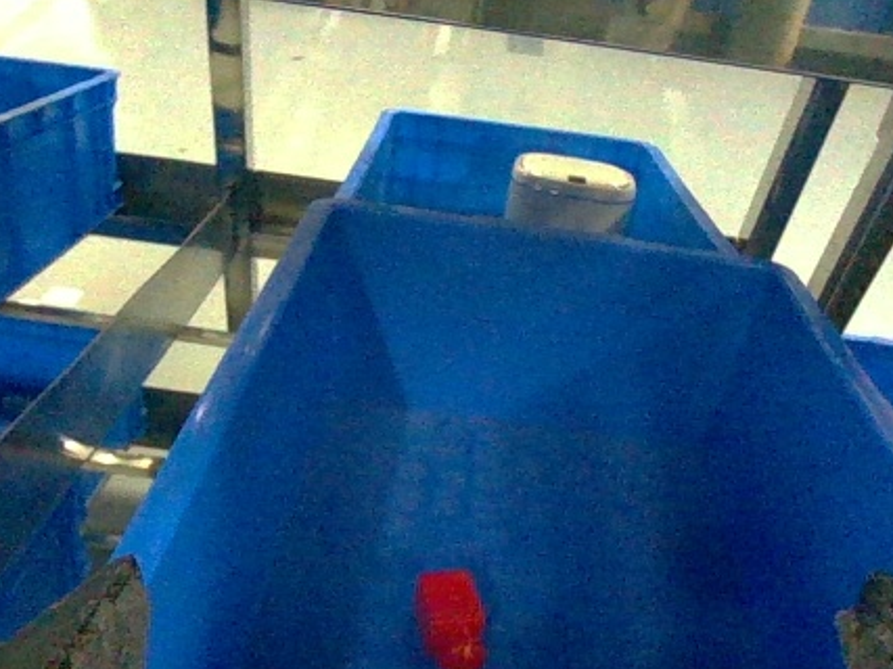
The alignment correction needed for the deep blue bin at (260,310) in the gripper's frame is 107 mm left and 122 mm down.
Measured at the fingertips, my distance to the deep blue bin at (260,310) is 388 mm.
